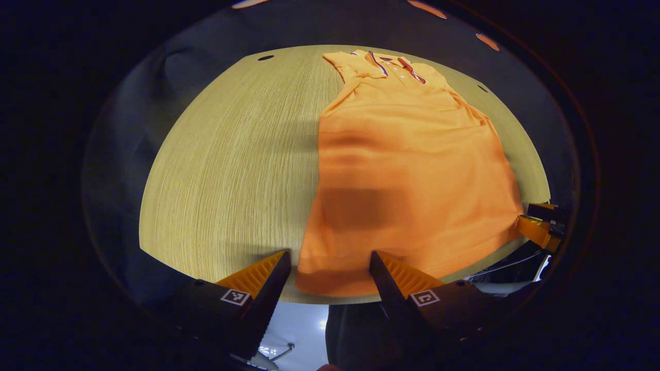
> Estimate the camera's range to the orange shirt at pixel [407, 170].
It's about 17.2 cm away.
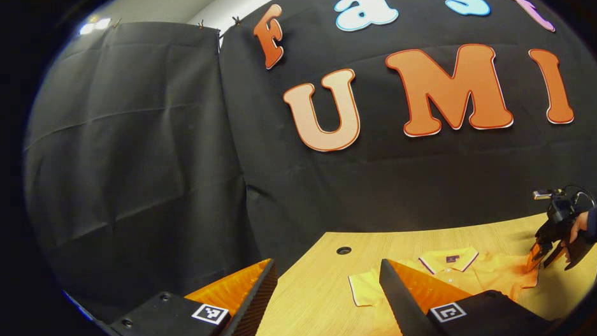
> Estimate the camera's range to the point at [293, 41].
It's about 72.4 cm away.
